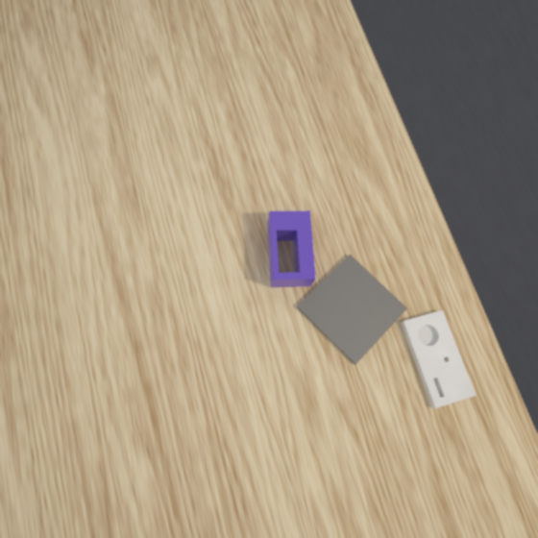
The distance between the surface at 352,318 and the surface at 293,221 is 0.131 meters.
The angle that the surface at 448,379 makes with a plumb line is 90 deg.
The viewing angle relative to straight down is 17 deg.
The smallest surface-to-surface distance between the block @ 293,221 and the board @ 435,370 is 0.114 meters.
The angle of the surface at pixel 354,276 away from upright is 90 deg.
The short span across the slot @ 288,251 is 0.024 meters.
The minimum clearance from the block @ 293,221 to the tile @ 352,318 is 0.006 meters.
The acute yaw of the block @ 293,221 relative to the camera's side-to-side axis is 87 deg.
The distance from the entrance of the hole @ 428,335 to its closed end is 0.007 meters.
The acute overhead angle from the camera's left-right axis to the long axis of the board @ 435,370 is 74 deg.
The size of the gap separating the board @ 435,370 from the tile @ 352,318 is 0.006 meters.
